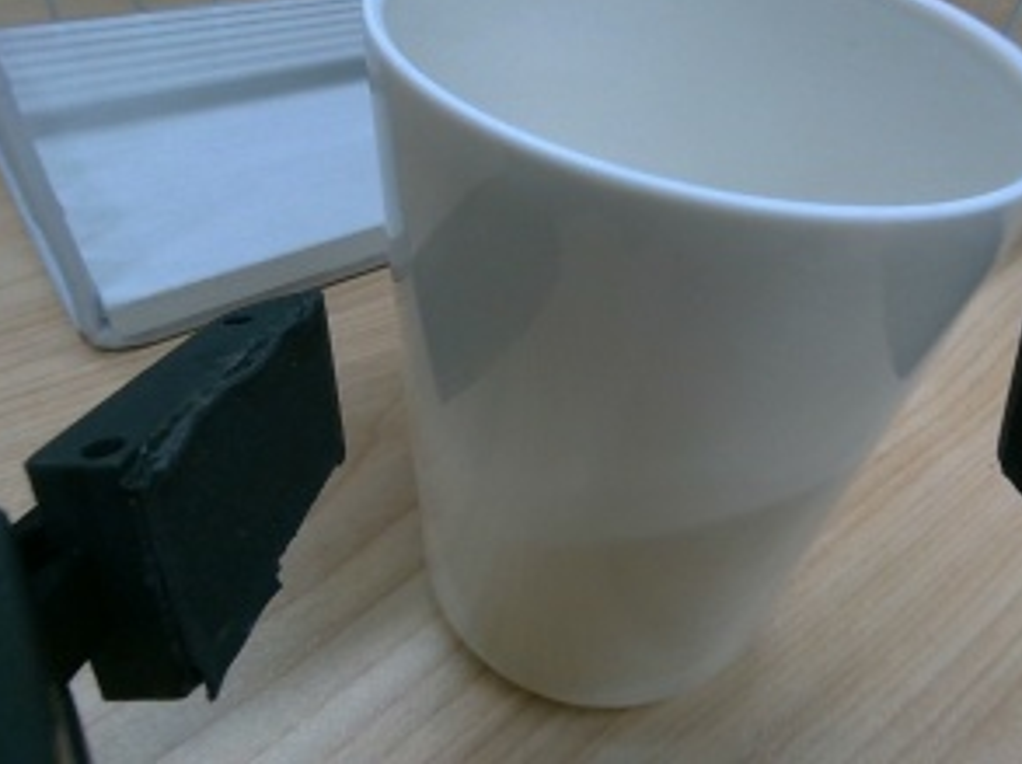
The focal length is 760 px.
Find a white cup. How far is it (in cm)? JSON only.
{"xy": [723, 148], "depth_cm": 12.6}
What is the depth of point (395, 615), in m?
0.136
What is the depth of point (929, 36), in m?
0.098
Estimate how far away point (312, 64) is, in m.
0.251
